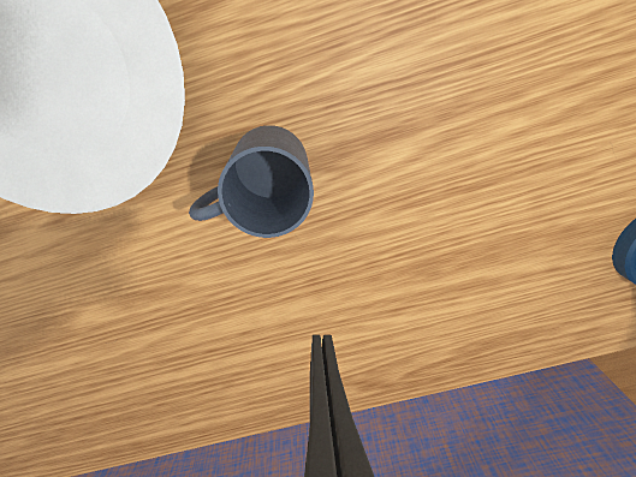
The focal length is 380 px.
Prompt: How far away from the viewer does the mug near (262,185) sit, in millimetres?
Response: Depth: 357 millimetres.

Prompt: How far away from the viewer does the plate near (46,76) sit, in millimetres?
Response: Depth: 303 millimetres.

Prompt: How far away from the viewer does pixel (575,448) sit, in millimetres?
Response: Depth: 560 millimetres.

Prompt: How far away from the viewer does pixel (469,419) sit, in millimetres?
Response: Depth: 635 millimetres.

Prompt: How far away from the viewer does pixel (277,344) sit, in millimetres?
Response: Depth: 444 millimetres.

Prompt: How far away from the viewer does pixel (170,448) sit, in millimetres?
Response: Depth: 509 millimetres.

